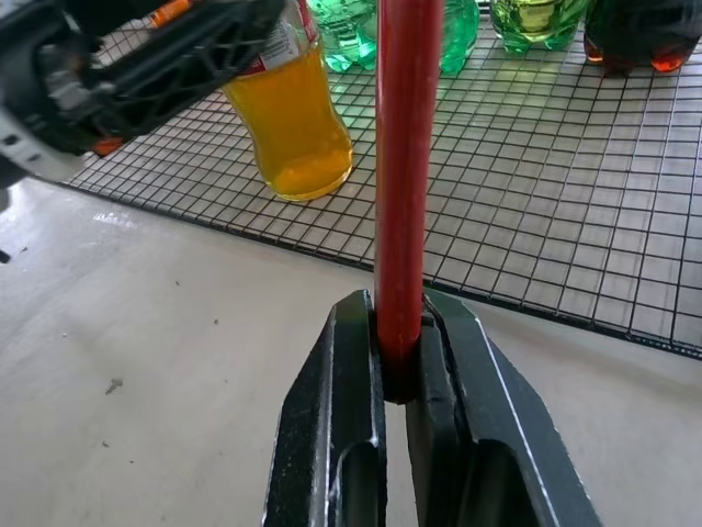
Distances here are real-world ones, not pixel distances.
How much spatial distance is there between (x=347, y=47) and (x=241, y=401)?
254mm

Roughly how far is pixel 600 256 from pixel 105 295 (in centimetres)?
25.5

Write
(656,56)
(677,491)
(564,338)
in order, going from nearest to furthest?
(677,491) < (564,338) < (656,56)

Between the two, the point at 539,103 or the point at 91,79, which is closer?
the point at 91,79

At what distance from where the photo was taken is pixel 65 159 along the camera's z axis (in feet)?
0.511

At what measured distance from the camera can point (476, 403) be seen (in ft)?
0.200

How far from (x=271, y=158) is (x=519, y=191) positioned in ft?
0.432

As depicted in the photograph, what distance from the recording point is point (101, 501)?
0.171 metres

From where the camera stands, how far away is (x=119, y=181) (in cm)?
31.3

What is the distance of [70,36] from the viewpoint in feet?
0.455

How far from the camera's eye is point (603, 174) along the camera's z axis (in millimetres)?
206

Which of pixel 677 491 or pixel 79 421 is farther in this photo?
pixel 79 421

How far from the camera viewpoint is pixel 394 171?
63mm

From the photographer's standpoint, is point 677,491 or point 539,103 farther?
point 539,103

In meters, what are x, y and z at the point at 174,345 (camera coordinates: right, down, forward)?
(-0.084, 0.041, 0.212)

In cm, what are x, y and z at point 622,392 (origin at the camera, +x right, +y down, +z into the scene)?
(9.4, 4.4, 14.6)

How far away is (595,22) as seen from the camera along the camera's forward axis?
0.248 meters

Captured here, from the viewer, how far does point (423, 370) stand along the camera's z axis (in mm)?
67

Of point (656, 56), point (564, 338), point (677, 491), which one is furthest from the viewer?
point (656, 56)

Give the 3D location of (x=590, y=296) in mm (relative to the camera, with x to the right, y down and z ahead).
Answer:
(97, 13, 169)

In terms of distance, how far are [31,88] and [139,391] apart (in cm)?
13.2

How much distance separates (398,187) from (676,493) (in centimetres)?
13.4

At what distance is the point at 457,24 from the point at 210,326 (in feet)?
0.784
